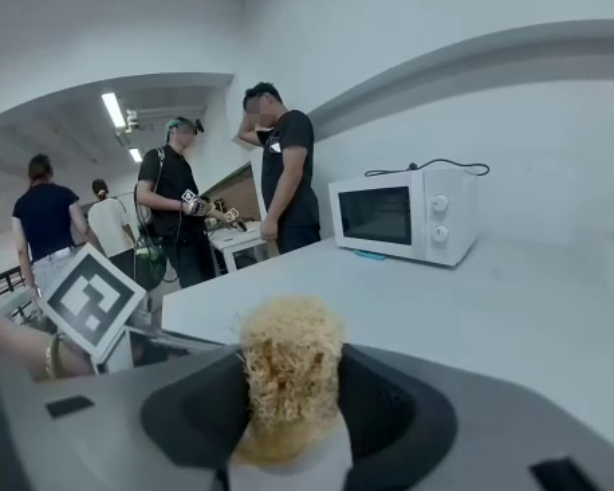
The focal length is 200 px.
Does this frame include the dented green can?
No.
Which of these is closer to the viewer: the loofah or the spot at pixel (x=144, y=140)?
the loofah
